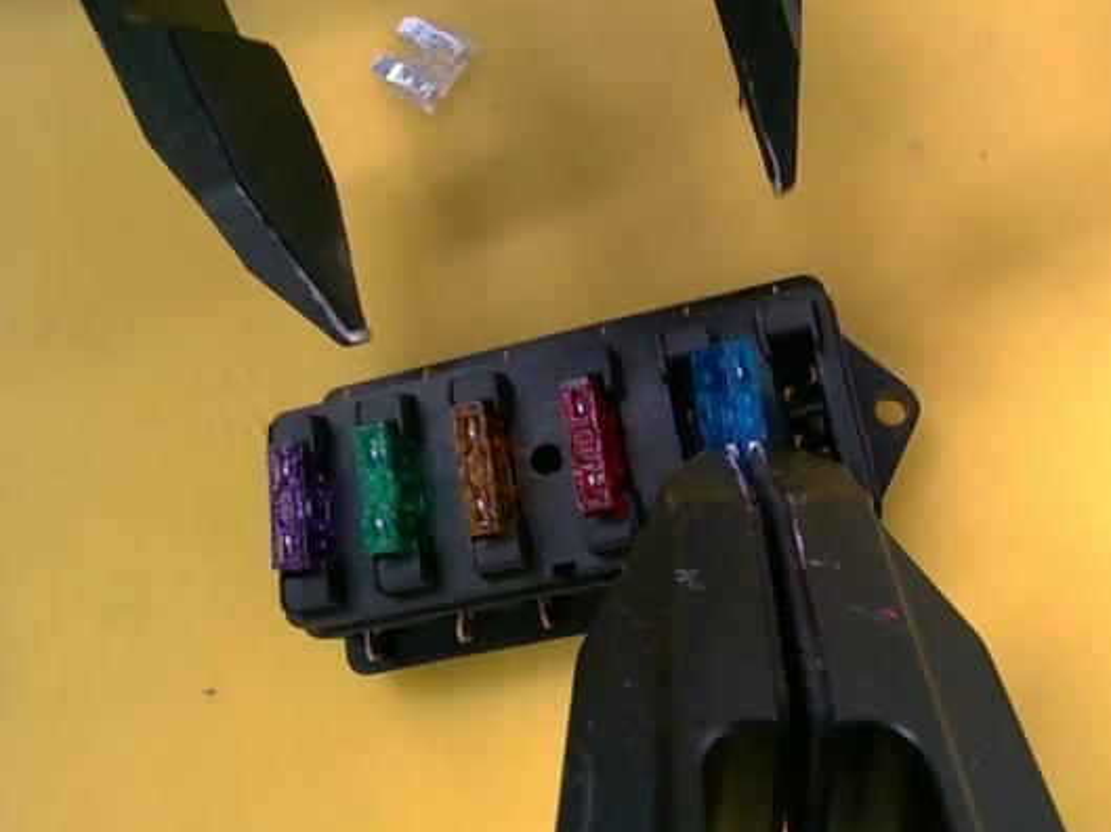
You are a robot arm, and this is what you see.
Q1. If the image were flipped horizontally, which would be further left, the red fuse at column 591, row 412 or the teal fuse at column 393, row 526?
A. the teal fuse
B. the red fuse
A1. B. the red fuse

Q2. If this image were a map with north pointing up, which of the teal fuse at column 393, row 526 or the blue fuse at column 725, row 370 would lie further north?
A. the teal fuse
B. the blue fuse
A2. B. the blue fuse

Q3. Which of the two gets the larger horizontal pixel coordinate, the teal fuse at column 393, row 526 or the blue fuse at column 725, row 370?
A. the teal fuse
B. the blue fuse
A3. B. the blue fuse

Q4. If this photo were rotated 90 degrees counterclockwise, would the blue fuse at column 725, row 370 end up nearer the bottom or top?
A. top
B. bottom
A4. A. top

